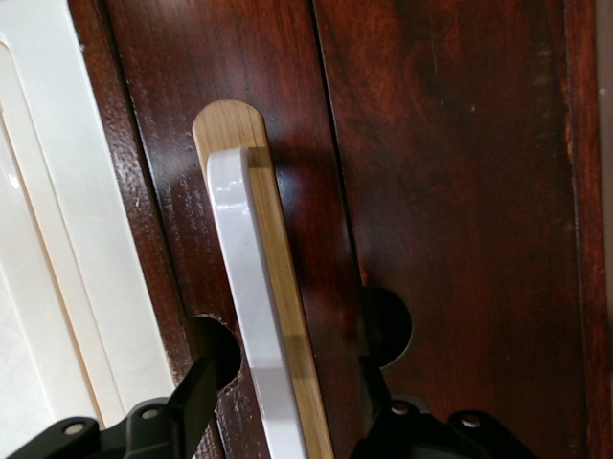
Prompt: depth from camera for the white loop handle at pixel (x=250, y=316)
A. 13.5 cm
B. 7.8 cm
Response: A

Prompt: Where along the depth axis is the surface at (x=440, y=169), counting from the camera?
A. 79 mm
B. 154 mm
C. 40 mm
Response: B

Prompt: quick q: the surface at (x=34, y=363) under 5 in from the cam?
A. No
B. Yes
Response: A

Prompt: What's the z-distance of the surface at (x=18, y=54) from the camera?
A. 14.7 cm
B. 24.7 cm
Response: A

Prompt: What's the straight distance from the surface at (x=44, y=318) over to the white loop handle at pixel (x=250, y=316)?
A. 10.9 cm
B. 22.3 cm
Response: A

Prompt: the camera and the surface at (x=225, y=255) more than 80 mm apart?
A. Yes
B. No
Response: A

